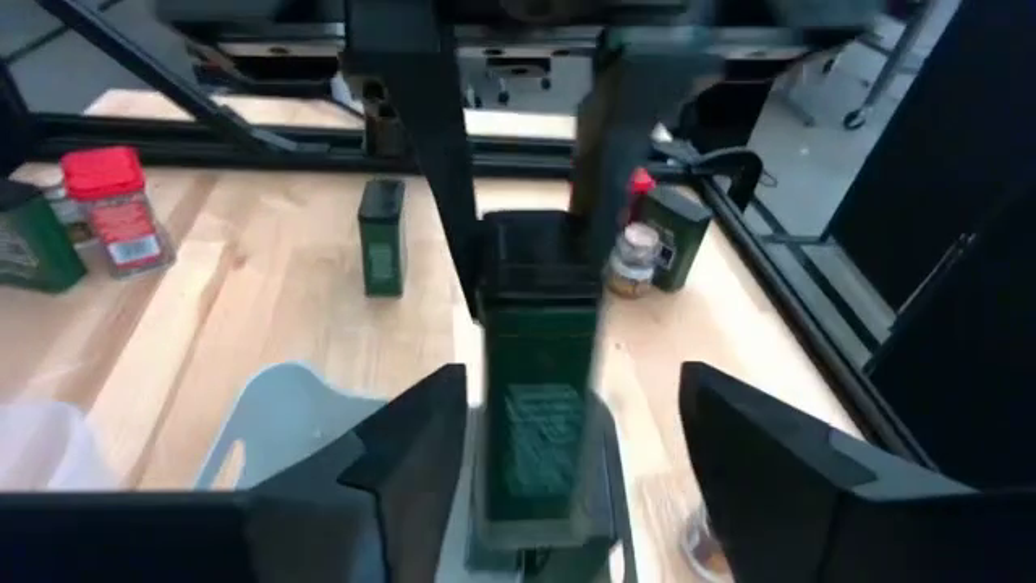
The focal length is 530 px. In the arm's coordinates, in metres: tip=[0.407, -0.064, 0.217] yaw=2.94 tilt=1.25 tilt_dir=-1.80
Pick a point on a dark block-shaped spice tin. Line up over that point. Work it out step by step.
Dark block-shaped spice tin: pixel (536, 381)
Where the gripper would land: (538, 529)
Offset right in the picture ~ -0.005 m
Offset up in the picture ~ 0.015 m
Picture right, in the arm's axes = (cos(yaw), sin(yaw)) = (cos(2.94), sin(2.94)) = (-0.980, 0.200)
Picture up, in the arm's axes = (-sin(yaw), cos(yaw)) = (-0.200, -0.980)
Move = offset right * picture right + offset up * picture up = -0.005 * (-0.980, 0.200) + 0.015 * (-0.200, -0.980) = (0.002, -0.016) m
New position = tip + move = (0.407, -0.064) + (0.002, -0.016) = (0.409, -0.080) m
Length of the move = sqrt(0.002**2 + (-0.016)**2) = 0.016 m
Lined up already (within 0.02 m)? 0.016 < 0.02, so yes
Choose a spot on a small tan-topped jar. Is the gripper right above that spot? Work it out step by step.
Small tan-topped jar: pixel (635, 259)
Where the gripper would land: (538, 529)
Offset right in the picture ~ 0.102 m
Offset up in the picture ~ 0.293 m
Picture right, in the arm's axes = (cos(yaw), sin(yaw)) = (cos(2.94), sin(2.94)) = (-0.980, 0.200)
Picture up, in the arm's axes = (-sin(yaw), cos(yaw)) = (-0.200, -0.980)
Move = offset right * picture right + offset up * picture up = 0.102 * (-0.980, 0.200) + 0.293 * (-0.200, -0.980) = (-0.159, -0.267) m
New position = tip + move = (0.407, -0.064) + (-0.159, -0.267) = (0.248, -0.331) m
Length of the move = sqrt((-0.159)**2 + (-0.267)**2) = 0.311 m
Lined up (within 0.02 m)? 0.311 >= 0.02, so no
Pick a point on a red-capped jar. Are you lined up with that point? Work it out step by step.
Red-capped jar: pixel (110, 203)
Where the gripper would land: (538, 529)
Offset right in the picture ~ -0.302 m
Offset up in the picture ~ 0.264 m
Picture right, in the arm's axes = (cos(yaw), sin(yaw)) = (cos(2.94), sin(2.94)) = (-0.980, 0.200)
Picture up, in the arm's axes = (-sin(yaw), cos(yaw)) = (-0.200, -0.980)
Move = offset right * picture right + offset up * picture up = -0.302 * (-0.980, 0.200) + 0.264 * (-0.200, -0.980) = (0.243, -0.319) m
New position = tip + move = (0.407, -0.064) + (0.243, -0.319) = (0.650, -0.383) m
Length of the move = sqrt(0.243**2 + (-0.319)**2) = 0.401 m
Lined up (within 0.02 m)? 0.401 >= 0.02, so no
